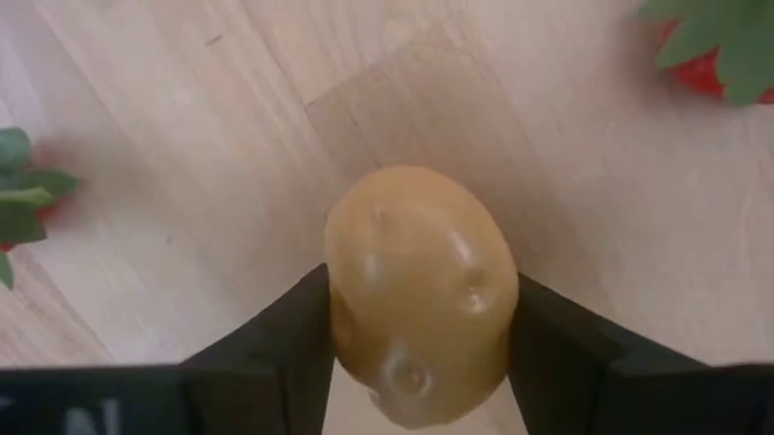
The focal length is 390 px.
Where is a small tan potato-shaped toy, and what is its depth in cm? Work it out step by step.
Position in the image: (421, 290)
Edges: (331, 302), (518, 289)
Apparent size = sqrt((518 - 331)^2 + (302 - 289)^2) = 187 px
Physical size: about 4.0 cm
Distance from the camera = focal length * physical size / apparent size = 390 * 4.0 / 187 = 8.3 cm
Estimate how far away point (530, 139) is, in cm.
10.3
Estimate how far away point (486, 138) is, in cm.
10.3
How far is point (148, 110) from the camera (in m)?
0.107
